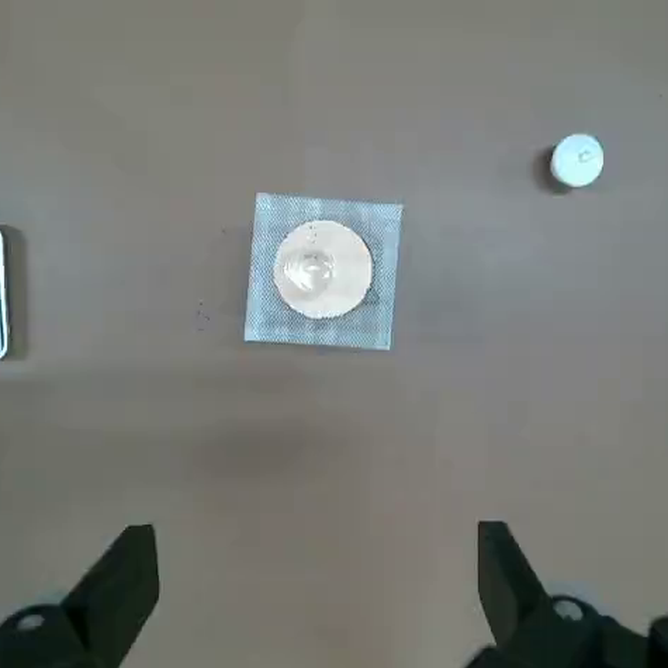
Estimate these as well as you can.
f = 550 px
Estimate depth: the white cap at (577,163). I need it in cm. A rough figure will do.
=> The z-distance from the camera to the white cap at (577,163) is 55 cm.
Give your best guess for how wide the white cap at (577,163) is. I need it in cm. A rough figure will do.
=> To grasp the white cap at (577,163), the gripper must open about 5 cm.
